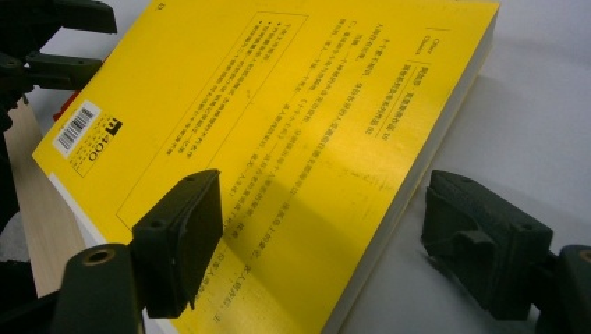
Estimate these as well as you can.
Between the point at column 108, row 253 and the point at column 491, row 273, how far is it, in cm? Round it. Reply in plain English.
Straight-line distance, the point at column 491, row 273 to the point at column 108, row 253: 8 cm.
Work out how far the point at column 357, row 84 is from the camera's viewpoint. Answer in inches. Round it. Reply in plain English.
The point at column 357, row 84 lies at roughly 4 in from the camera.
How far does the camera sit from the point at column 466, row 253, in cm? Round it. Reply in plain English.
From where the picture was taken, the point at column 466, row 253 is about 7 cm away.
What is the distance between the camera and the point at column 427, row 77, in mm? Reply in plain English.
From where the picture was taken, the point at column 427, row 77 is about 104 mm away.
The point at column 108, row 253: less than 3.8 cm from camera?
no
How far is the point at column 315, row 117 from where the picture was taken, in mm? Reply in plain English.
From where the picture was taken, the point at column 315, row 117 is about 107 mm away.
